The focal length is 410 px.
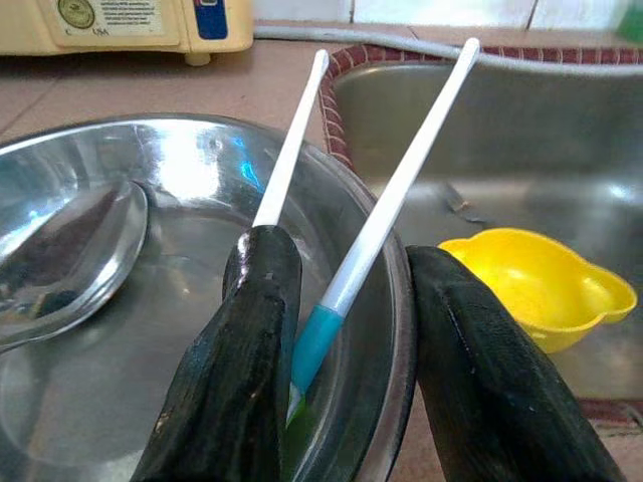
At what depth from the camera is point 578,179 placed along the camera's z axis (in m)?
0.449

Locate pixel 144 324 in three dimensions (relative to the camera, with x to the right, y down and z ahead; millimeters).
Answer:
(-66, 30, 146)

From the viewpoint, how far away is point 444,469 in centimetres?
7.1

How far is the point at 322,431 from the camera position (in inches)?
3.54

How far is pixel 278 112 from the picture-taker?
0.819 feet

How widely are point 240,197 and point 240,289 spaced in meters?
0.094

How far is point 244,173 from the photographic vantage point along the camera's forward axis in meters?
0.160

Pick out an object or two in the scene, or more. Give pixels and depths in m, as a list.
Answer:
- spoon (70,261): 0.143 m
- bowl (181,201): 0.169 m
- chopsticks (377,222): 0.102 m

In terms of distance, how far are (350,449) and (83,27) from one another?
0.277m

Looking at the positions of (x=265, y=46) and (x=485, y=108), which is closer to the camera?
(x=265, y=46)

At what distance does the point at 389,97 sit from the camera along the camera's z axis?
36.0 centimetres

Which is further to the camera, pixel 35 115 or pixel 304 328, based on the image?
pixel 35 115

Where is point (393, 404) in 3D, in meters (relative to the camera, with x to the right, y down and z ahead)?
(0.012, 0.029, 0.072)

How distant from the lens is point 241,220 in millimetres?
165

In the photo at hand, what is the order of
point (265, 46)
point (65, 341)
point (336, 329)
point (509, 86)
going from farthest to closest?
point (509, 86)
point (265, 46)
point (65, 341)
point (336, 329)

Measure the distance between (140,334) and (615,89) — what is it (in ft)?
1.519

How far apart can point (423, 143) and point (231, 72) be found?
20.8cm

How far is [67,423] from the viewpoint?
0.394ft
